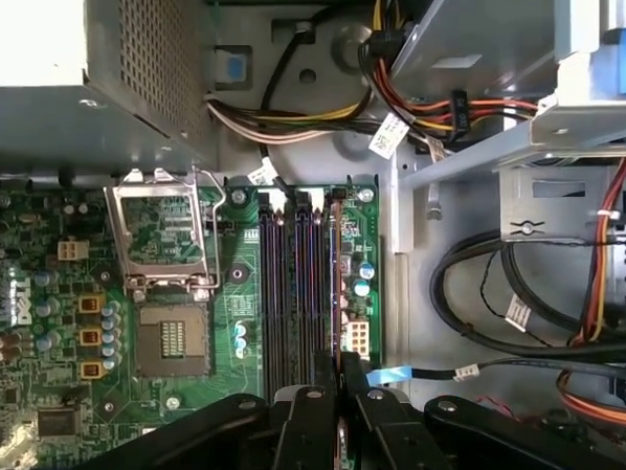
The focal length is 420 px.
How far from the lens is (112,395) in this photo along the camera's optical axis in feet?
0.76

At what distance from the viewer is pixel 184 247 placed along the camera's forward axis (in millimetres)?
232

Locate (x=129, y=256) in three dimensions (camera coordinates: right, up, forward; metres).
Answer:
(-0.102, -0.012, 0.227)

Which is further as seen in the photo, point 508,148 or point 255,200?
point 255,200

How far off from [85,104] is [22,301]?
0.588 ft

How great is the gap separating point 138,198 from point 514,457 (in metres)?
0.21

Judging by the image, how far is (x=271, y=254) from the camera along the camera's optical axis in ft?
0.75

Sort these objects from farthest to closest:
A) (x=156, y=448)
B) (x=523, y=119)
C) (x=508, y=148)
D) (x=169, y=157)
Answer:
(x=523, y=119)
(x=169, y=157)
(x=508, y=148)
(x=156, y=448)

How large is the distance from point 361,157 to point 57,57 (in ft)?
0.58

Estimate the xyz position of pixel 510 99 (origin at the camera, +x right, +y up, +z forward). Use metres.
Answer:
(0.105, 0.072, 0.221)

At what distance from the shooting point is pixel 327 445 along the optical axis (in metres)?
0.09

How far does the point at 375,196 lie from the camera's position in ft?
0.78

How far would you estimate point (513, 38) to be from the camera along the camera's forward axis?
156 millimetres

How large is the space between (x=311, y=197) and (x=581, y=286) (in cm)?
17.5

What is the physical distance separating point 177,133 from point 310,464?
0.422 ft

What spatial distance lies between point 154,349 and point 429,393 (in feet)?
0.55

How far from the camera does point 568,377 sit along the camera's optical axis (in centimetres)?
24.5

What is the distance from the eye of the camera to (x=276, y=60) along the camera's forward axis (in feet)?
0.79

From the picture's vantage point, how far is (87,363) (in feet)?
0.73

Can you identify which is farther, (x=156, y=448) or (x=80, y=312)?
(x=80, y=312)

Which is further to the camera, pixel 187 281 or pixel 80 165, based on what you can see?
pixel 187 281

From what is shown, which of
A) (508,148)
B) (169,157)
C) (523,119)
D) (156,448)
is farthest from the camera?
(523,119)

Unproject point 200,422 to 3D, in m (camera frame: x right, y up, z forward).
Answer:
(-0.026, -0.044, 0.096)
